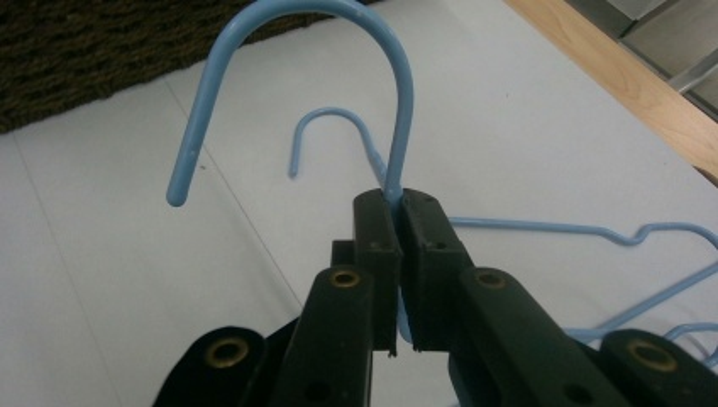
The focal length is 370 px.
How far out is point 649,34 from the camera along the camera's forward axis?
142.4cm

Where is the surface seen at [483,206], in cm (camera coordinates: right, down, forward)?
(8.1, 0.2, 23.9)

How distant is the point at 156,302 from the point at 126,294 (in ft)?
0.05

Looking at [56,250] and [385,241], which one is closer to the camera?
[385,241]

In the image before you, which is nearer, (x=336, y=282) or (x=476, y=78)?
(x=336, y=282)

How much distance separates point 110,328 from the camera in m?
0.18

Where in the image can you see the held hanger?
[403,94]

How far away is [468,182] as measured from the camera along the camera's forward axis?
24.6cm

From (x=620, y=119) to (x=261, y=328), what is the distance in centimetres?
30.8

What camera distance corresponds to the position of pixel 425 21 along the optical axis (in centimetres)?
31.3

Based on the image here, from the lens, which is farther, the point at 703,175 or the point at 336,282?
the point at 703,175

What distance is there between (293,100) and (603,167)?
22.9 centimetres

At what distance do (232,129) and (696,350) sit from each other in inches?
12.26

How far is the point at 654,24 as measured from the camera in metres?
1.46

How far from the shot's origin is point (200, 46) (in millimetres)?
251

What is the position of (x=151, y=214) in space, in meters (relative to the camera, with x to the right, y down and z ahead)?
(-0.117, 0.007, 0.208)

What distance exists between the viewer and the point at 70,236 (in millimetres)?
197

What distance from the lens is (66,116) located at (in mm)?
228
